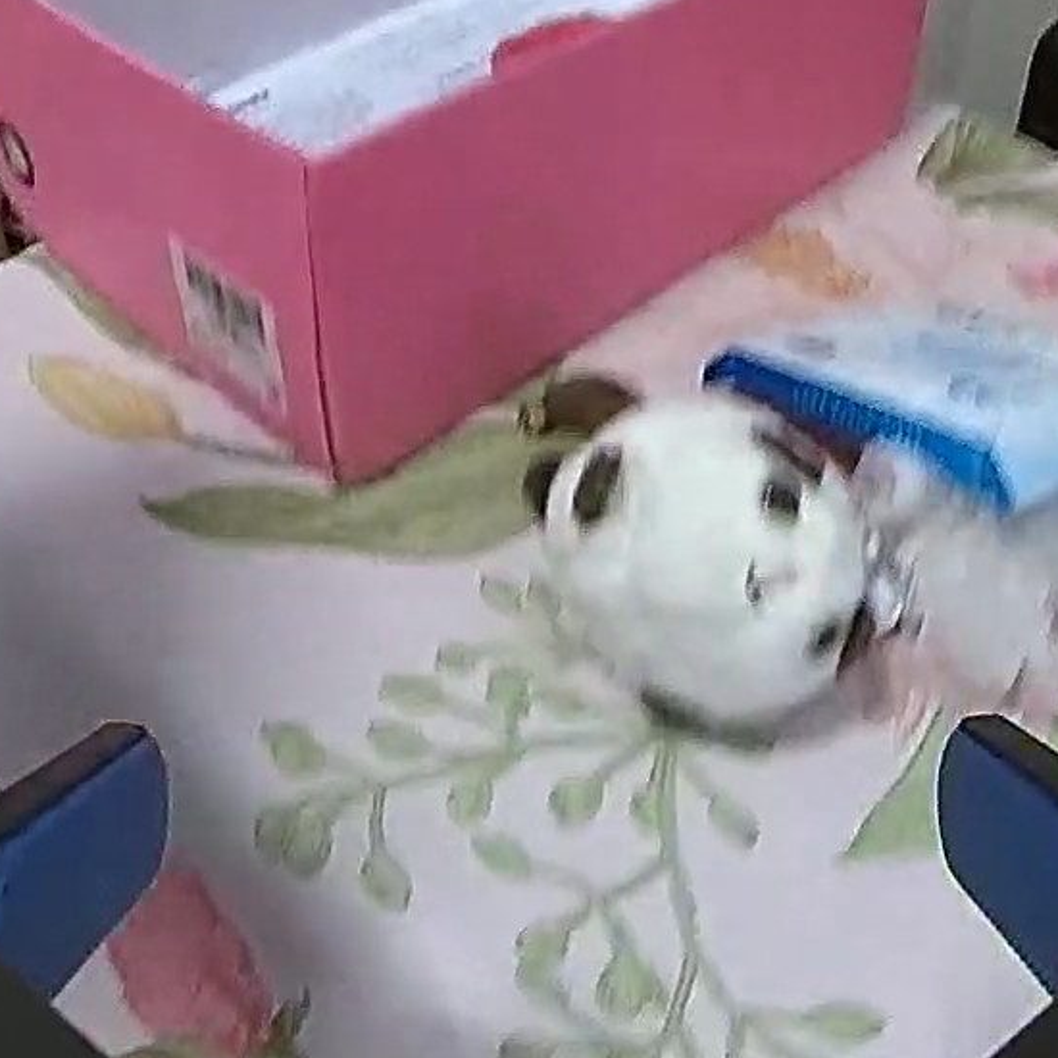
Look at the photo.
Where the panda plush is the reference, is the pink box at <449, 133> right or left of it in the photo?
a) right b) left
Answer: b) left
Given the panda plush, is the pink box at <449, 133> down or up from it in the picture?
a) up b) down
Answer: a) up
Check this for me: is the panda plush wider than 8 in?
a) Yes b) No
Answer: b) No
